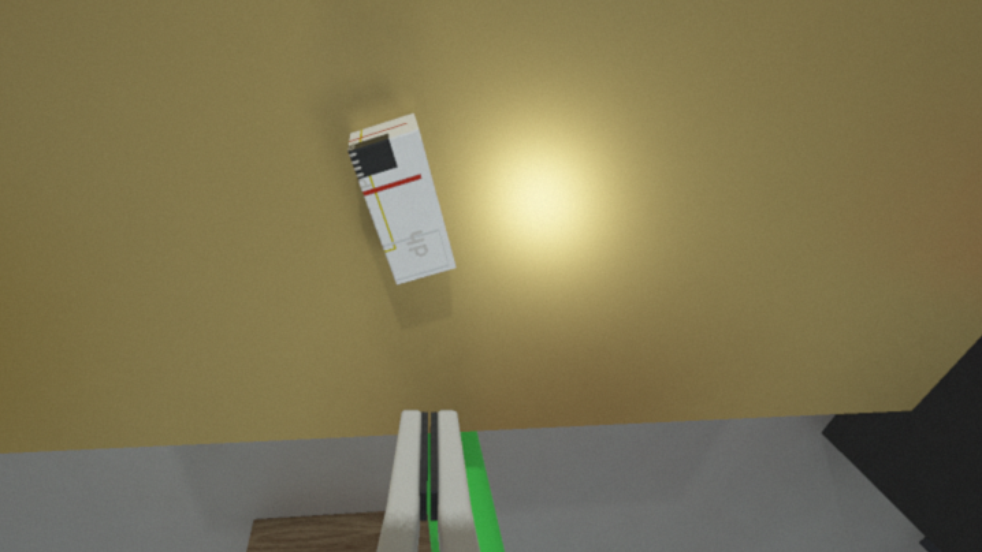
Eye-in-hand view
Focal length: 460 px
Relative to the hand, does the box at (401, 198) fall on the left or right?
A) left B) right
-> A
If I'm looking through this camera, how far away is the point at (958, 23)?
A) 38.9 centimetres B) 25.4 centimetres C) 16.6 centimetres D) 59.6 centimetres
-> B
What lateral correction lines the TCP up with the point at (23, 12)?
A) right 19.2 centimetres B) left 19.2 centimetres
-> B
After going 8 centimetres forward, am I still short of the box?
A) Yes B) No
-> A
